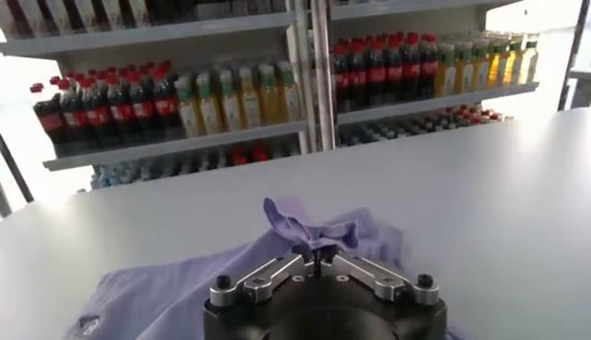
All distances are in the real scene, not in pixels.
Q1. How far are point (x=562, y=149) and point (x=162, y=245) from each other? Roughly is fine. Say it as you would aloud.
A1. Two feet

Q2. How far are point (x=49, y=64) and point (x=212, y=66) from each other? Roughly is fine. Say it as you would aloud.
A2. Three feet

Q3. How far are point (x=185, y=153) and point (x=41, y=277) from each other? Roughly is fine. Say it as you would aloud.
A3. Three feet

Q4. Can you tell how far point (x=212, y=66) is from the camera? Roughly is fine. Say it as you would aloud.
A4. Four feet

